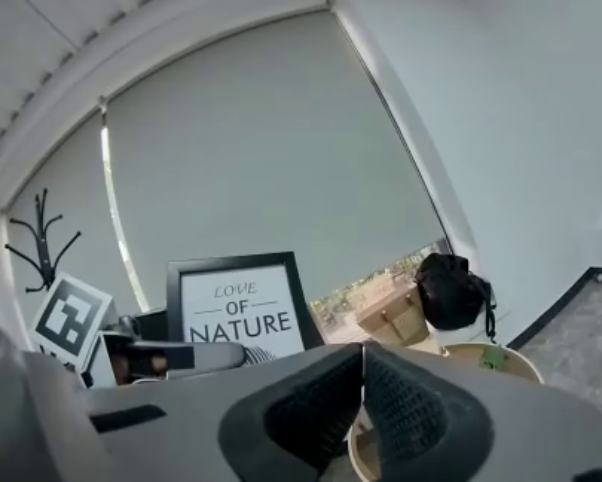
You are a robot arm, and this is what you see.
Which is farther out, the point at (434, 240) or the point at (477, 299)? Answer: point at (434, 240)
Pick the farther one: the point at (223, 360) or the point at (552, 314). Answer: point at (552, 314)
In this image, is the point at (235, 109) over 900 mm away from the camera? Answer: yep
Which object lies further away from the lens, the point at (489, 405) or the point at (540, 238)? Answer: point at (540, 238)
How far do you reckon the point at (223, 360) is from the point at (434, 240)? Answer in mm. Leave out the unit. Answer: 1297
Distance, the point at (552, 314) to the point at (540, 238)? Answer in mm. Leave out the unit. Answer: 551
